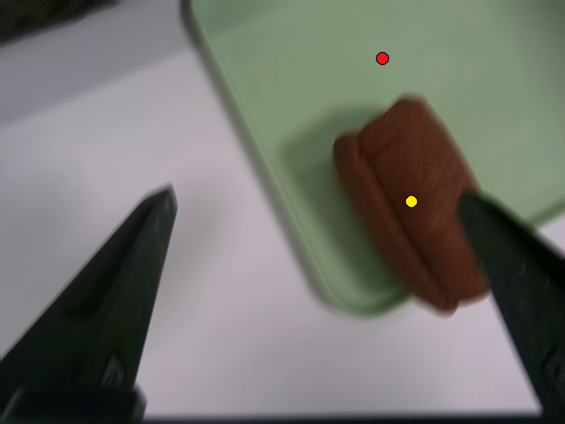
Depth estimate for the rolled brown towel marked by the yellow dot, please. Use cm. The rolled brown towel marked by the yellow dot lies at roughly 22 centimetres from the camera.
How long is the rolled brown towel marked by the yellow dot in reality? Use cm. In the real world, the longest dimension of the rolled brown towel marked by the yellow dot is about 12 centimetres.
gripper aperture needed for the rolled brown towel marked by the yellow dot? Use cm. A gripper closing on the rolled brown towel marked by the yellow dot needs an opening of about 7 centimetres.
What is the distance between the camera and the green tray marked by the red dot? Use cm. The camera depth at the green tray marked by the red dot is 29 centimetres.
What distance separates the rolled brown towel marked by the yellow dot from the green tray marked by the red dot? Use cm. Taking depth into account, the rolled brown towel marked by the yellow dot and the green tray marked by the red dot are 13 centimetres apart.
